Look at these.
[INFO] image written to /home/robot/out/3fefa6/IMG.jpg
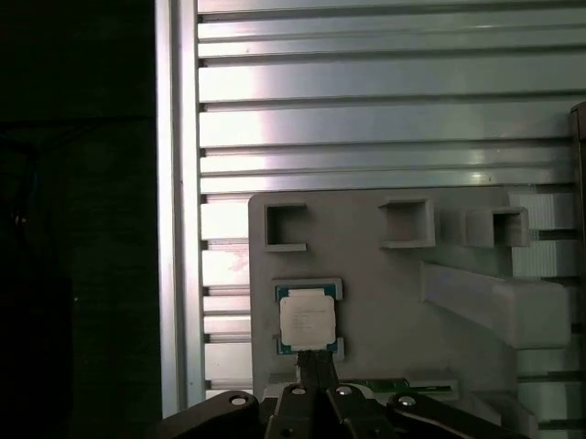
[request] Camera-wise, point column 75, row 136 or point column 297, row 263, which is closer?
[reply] point column 297, row 263
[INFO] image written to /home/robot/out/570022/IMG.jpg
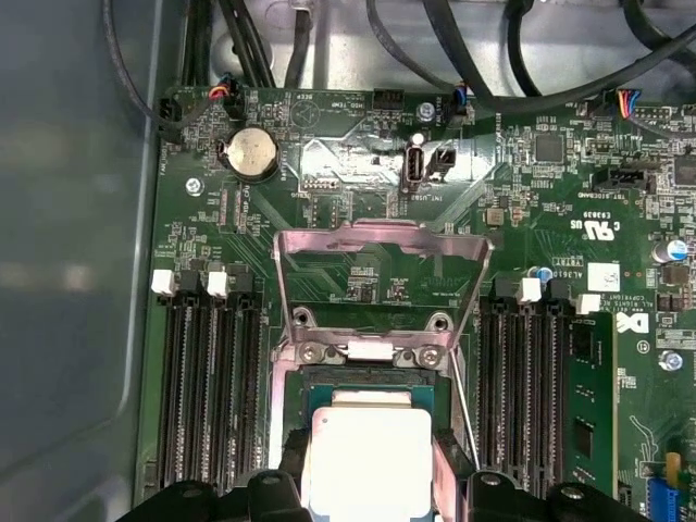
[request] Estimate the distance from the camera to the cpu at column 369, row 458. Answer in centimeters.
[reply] 14.8
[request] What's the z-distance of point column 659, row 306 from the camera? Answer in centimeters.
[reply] 17.3
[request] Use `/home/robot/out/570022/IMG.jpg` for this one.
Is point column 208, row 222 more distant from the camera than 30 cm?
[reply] no
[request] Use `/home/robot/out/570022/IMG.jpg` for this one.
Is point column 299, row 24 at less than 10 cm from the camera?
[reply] no
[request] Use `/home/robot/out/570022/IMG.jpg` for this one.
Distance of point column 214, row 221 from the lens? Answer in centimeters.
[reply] 17.8
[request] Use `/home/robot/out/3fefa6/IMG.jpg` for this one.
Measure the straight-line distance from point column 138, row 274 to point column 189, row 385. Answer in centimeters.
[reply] 92.9
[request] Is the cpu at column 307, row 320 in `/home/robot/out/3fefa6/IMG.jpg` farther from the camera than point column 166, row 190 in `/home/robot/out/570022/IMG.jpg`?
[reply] yes
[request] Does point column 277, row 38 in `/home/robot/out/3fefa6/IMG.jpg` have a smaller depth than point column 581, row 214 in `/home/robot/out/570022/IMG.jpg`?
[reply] no
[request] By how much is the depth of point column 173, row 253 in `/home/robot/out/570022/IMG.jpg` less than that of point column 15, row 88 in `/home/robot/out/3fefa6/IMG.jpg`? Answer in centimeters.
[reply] 100.2
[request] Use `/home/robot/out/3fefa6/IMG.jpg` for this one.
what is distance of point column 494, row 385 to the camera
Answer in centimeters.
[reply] 29.6
